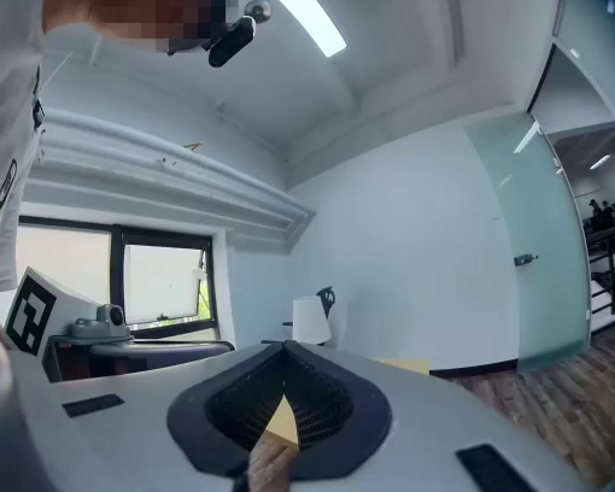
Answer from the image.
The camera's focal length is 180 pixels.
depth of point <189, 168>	1.14 m
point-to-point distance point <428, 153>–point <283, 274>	2.09 m
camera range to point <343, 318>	1.91 m
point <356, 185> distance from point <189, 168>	1.66 m
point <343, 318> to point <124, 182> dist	2.35 m
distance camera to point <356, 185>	2.00 m
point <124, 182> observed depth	0.91 m
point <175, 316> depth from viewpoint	1.40 m
